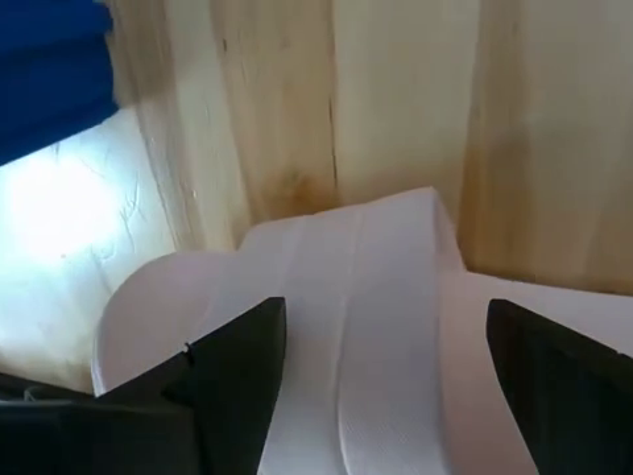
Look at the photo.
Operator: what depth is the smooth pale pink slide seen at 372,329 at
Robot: 11 cm, roughly.
